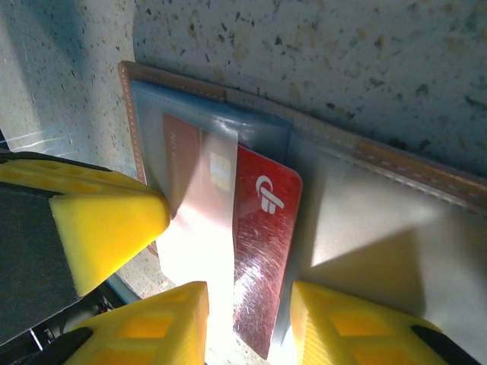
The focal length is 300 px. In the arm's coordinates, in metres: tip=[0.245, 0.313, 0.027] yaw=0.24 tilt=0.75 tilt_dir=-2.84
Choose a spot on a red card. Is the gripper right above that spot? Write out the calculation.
Red card: pixel (262, 228)
Spot straight below the gripper: (260, 285)
Error right in the picture ≈ 0.001 m
Error up in the picture ≈ 0.024 m
Picture right, in the arm's axes = (cos(yaw), sin(yaw)) = (cos(0.24), sin(0.24)) = (0.971, 0.238)
Picture up, in the arm's axes = (-sin(yaw), cos(yaw)) = (-0.238, 0.971)
Move = error right * picture right + error up * picture up = 0.001 * (0.971, 0.238) + 0.024 * (-0.238, 0.971) = (-0.005, 0.024) m
Goal = tip + move = (0.245, 0.313) + (-0.005, 0.024) = (0.240, 0.337) m
Distance to move = sqrt((-0.005)^2 + 0.024^2) = 0.025 m
Lined up (within 0.02 m)? 0.025 >= 0.02, so no
